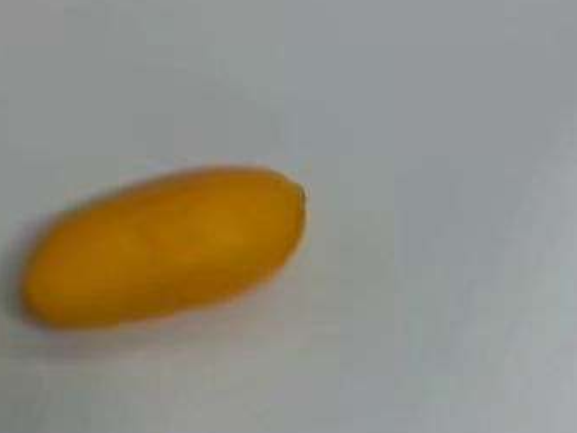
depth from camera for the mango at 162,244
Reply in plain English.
From the viewpoint of this photo, the mango at 162,244 is 37.3 centimetres away.
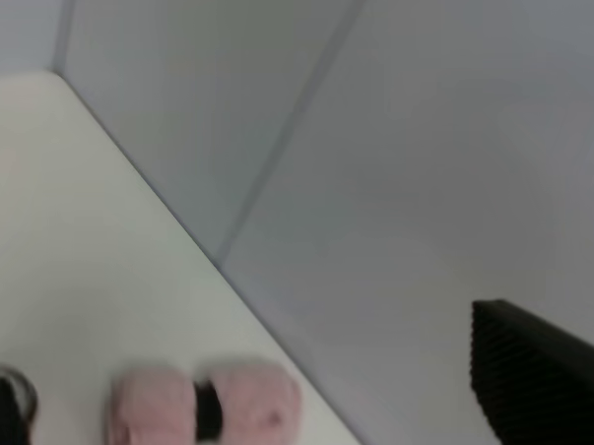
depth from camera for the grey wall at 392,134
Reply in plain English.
From the viewpoint of this photo, the grey wall at 392,134 is 46.1 centimetres away.
